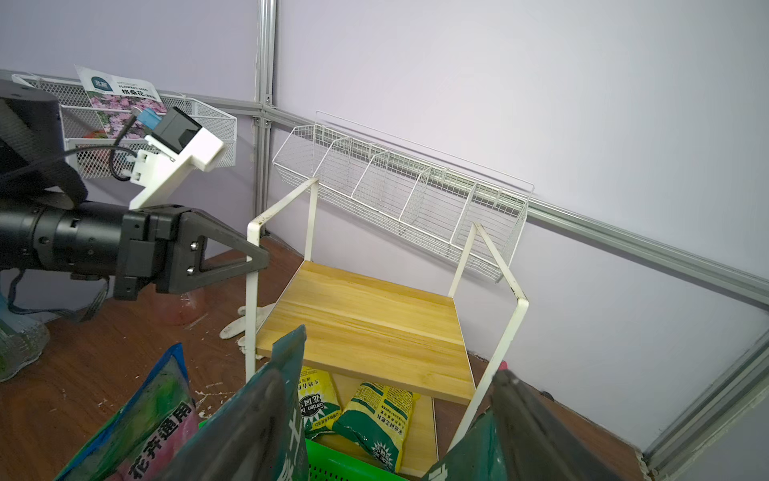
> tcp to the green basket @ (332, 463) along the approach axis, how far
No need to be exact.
12 centimetres.
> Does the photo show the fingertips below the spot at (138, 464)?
No.
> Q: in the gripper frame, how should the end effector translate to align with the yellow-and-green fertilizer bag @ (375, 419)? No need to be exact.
Left by 2 centimetres, then down by 35 centimetres.
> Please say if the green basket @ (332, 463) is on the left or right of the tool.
Left.
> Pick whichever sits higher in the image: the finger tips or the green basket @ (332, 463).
The finger tips.
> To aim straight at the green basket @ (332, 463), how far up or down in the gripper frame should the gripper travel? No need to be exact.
Down by 30 centimetres.
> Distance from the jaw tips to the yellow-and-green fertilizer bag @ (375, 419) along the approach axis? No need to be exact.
20 centimetres.
